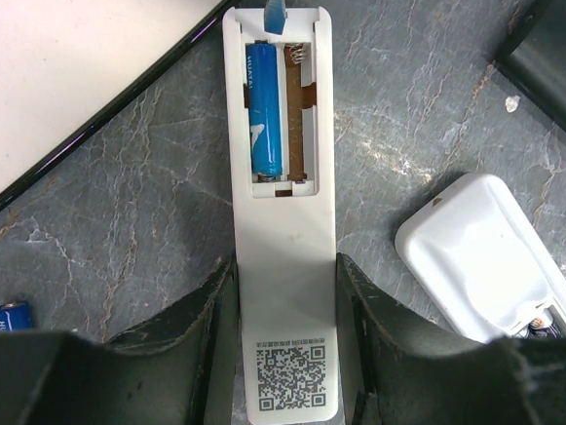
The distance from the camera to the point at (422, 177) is 6.1 inches.
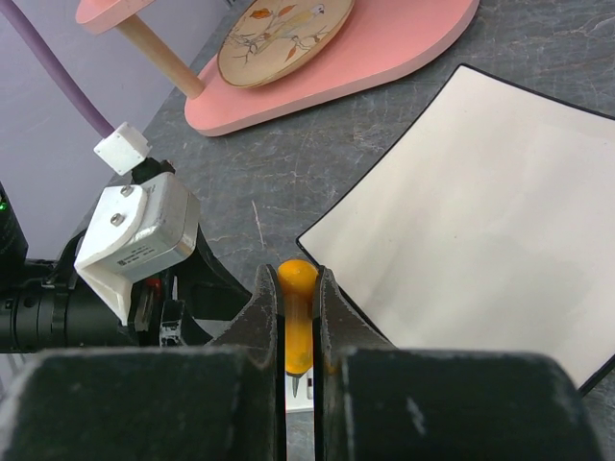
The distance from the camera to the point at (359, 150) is 14.6 inches.
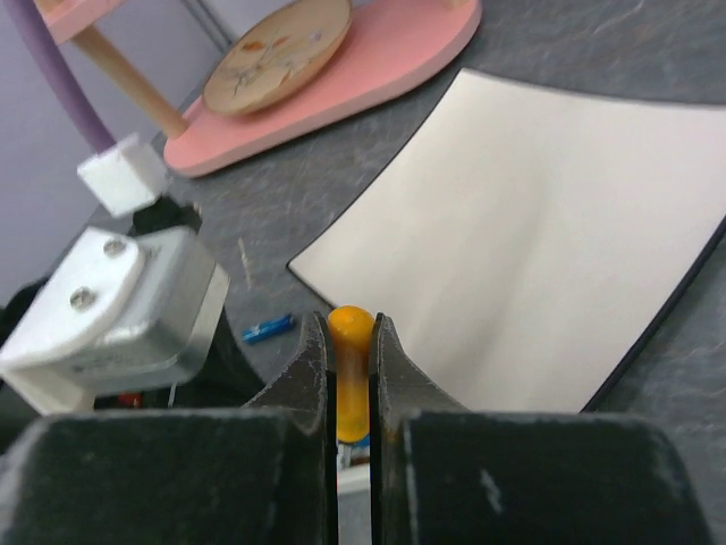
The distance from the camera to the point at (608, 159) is 10.2 inches.
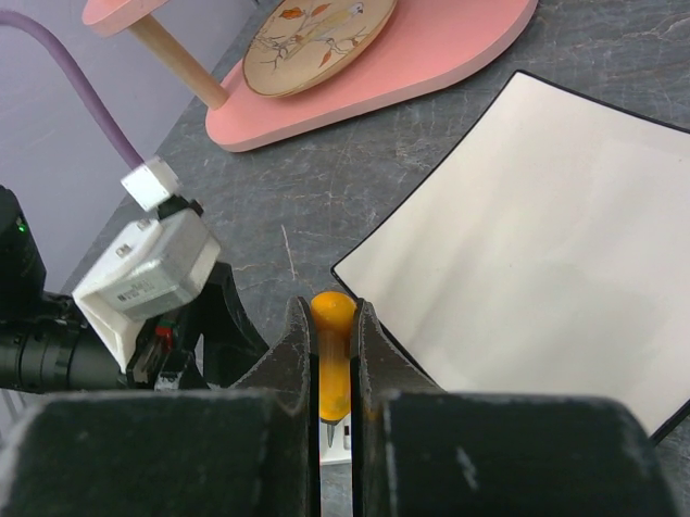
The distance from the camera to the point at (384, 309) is 11.9 inches.
